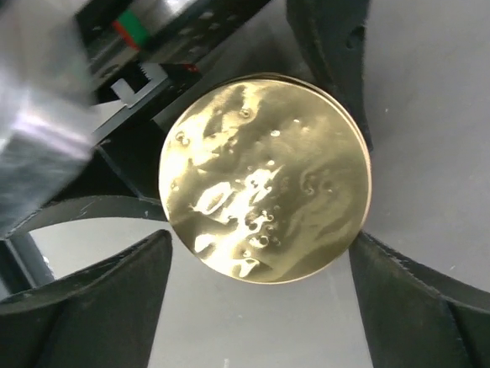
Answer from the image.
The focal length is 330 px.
Are my finger tips less than 20 mm off from the gold lid @ column 266, row 178? (Y/N) N
